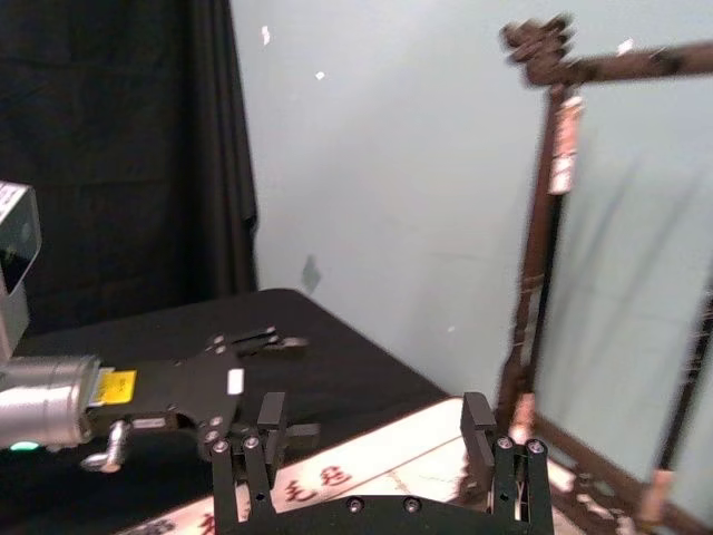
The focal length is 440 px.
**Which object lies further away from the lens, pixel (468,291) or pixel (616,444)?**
pixel (468,291)

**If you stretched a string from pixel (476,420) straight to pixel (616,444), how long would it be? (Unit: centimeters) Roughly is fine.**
around 33 centimetres

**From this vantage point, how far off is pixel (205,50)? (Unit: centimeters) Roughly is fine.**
around 82 centimetres

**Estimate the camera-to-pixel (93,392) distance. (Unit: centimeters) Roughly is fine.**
around 27 centimetres

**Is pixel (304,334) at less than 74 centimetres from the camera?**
yes

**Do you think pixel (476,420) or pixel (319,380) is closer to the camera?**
pixel (476,420)

